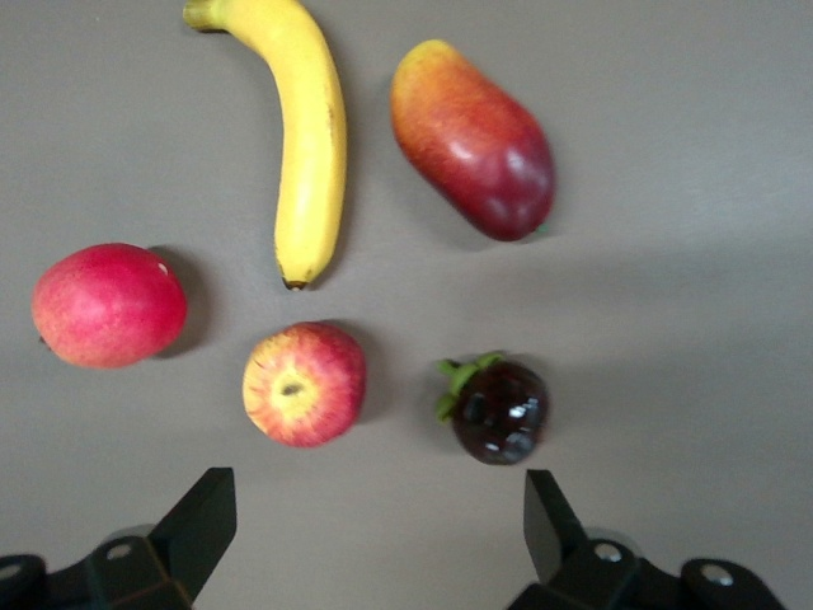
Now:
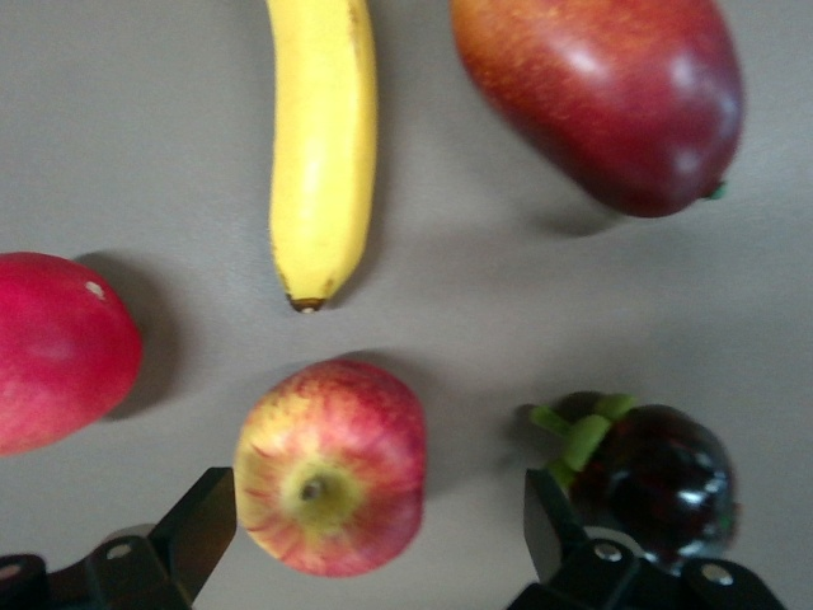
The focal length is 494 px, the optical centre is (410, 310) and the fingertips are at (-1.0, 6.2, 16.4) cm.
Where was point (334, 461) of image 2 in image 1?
[302, 374]
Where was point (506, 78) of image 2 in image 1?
[416, 156]
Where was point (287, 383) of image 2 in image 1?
[279, 331]
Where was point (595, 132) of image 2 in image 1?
[463, 191]
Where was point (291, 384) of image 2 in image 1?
[281, 330]
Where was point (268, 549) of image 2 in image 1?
[261, 426]
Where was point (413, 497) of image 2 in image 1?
[348, 398]
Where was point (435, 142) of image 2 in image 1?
[383, 187]
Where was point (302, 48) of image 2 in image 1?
[300, 130]
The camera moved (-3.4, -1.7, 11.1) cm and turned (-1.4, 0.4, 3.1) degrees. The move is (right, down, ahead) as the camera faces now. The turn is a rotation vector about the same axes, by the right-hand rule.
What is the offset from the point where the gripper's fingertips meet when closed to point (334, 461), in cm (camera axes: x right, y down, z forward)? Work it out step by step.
Match in image 1: (302, 374)
Lens distortion: small
With the camera's turn undone = (302, 374) rotated by (1.4, -0.4, -3.1) degrees = (302, 368)
Disparity in y = 368 − 461 = -93 px
Pixels from centre = 368 − 310 = 58 px
Depth = (focal length × move down − pixels from centre × move ahead) ÷ disparity = (494 × (-1.7) − 58 × 11.1) ÷ (-93) = (-839.8 − 643.8) ÷ (-93) = -1483.6 ÷ (-93) = 16.0 cm
Right of the camera = (x − centre x) × depth ÷ focal length = (334 − 410) × 16.0 ÷ 494 = -2.5 cm
Down from the camera = (y − centre y) × depth ÷ focal length = (461 − 310) × 16.0 ÷ 494 = 4.9 cm
Offset = (right, down, depth) − fingertips = (-2.5, 4.9, 16.0) − (-1.0, 6.2, 16.4) = (-1.5, -1.3, -0.4) cm
Would closing now pinch that exact spot? maybe
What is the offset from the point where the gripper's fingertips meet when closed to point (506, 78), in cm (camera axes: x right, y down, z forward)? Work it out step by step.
Match in image 1: (416, 156)
Lens distortion: small
With the camera's turn undone = (416, 156) rotated by (1.4, -0.4, -3.1) degrees = (404, 143)
Disparity in x = 404 − 506 = -102 px
Pixels from centre = 404 − 410 = -6 px
Depth = (focal length × move right − pixels from centre × move ahead) ÷ disparity = (494 × (-3.4) − (-6) × 11.1) ÷ (-102) = (-1679.6 − (-66.6)) ÷ (-102) = -1613 ÷ (-102) = 15.8 cm
Right of the camera = (x − centre x) × depth ÷ focal length = (506 − 410) × 15.8 ÷ 494 = 3.1 cm
Down from the camera = (y − centre y) × depth ÷ focal length = (78 − 310) × 15.8 ÷ 494 = -7.4 cm
Offset = (right, down, depth) − fingertips = (3.1, -7.4, 15.8) − (-1.0, 6.2, 16.4) = (4.1, -13.6, -0.6) cm
Would closing now pinch that exact spot? no
